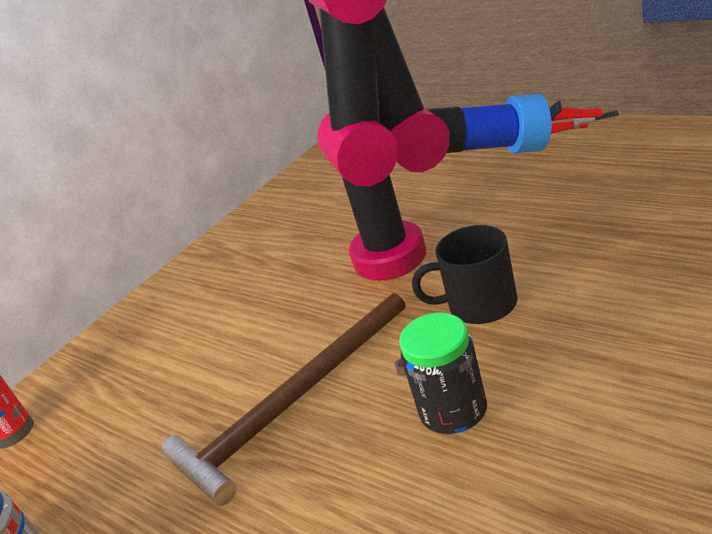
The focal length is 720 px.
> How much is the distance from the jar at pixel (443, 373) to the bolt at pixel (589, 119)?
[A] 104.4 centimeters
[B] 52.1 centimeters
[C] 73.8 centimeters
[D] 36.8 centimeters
B
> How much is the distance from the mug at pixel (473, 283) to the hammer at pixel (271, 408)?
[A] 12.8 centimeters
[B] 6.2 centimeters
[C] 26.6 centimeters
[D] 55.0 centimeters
C
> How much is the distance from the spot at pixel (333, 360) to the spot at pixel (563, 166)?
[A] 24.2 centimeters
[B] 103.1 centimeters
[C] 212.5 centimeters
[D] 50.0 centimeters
D
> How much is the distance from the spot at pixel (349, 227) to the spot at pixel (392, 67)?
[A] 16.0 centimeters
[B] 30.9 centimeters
B
